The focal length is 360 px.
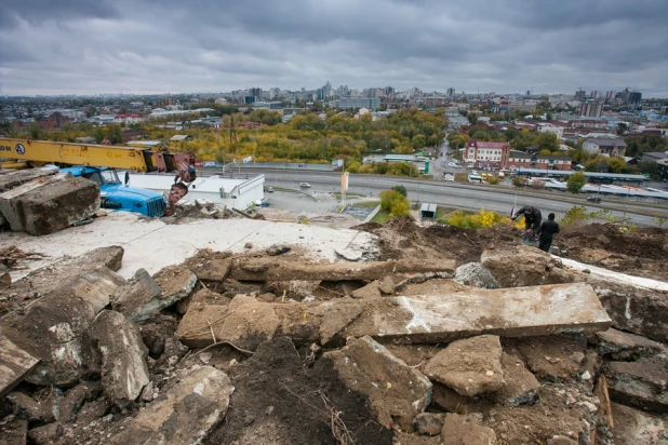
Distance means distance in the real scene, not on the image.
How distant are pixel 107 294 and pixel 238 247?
7.59 ft

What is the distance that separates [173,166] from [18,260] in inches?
138

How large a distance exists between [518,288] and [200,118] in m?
83.9

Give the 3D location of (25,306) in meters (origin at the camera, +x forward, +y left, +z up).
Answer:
(3.49, 3.02, -0.82)

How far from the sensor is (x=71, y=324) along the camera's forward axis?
10.2ft

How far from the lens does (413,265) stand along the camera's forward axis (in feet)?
15.1

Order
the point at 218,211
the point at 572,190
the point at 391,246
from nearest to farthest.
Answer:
1. the point at 391,246
2. the point at 218,211
3. the point at 572,190

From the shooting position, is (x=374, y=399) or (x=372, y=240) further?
(x=372, y=240)

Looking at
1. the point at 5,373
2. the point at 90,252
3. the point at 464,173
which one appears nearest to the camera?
the point at 5,373

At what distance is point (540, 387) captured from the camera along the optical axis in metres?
2.75

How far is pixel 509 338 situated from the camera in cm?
319

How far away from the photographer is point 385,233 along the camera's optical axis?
692cm

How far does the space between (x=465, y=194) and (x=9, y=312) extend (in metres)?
29.5

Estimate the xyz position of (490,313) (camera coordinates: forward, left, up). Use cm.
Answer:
(326, -142, -83)

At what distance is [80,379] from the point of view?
2984 millimetres

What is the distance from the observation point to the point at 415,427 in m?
2.50

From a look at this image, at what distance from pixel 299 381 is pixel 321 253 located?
2.97 meters

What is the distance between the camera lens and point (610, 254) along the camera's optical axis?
691cm

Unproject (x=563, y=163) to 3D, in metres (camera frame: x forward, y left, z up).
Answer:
(45.88, -29.47, 7.56)

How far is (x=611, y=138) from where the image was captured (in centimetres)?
5866

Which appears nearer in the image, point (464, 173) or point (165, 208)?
point (165, 208)

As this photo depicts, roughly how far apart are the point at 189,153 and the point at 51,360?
583 centimetres

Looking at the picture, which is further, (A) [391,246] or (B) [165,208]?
(B) [165,208]
